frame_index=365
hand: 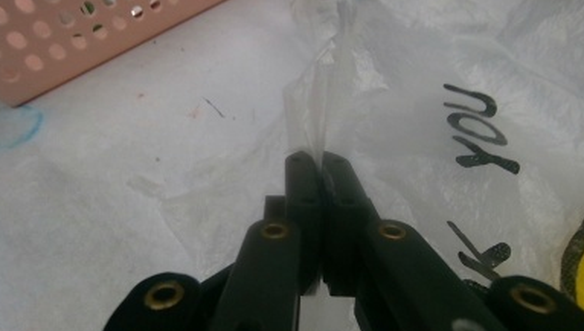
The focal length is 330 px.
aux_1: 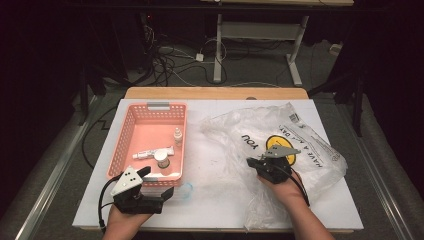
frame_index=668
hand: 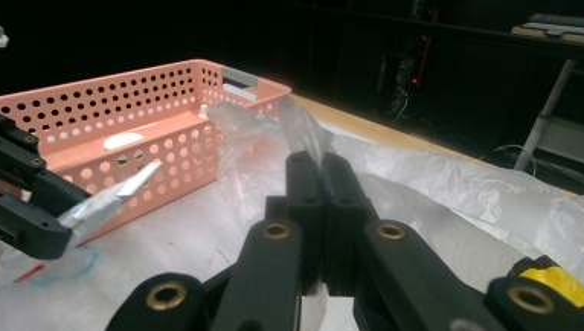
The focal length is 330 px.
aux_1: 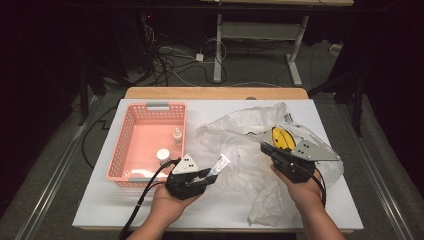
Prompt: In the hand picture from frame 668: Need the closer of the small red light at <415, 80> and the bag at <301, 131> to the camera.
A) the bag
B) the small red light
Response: A)

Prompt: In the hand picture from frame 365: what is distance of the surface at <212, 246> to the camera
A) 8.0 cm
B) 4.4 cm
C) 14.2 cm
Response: C)

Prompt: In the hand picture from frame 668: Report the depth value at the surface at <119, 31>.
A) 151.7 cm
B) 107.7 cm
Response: B)

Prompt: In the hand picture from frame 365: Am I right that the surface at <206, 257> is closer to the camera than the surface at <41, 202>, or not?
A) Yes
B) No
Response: A)

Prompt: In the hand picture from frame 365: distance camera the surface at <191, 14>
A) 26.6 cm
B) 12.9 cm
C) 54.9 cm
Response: A)

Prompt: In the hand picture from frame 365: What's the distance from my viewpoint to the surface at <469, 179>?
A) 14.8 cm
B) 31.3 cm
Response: A)

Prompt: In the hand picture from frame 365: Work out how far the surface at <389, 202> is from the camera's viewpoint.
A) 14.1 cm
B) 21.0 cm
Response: A)

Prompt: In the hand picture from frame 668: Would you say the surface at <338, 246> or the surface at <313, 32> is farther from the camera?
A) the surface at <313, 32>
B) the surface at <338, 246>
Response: A)

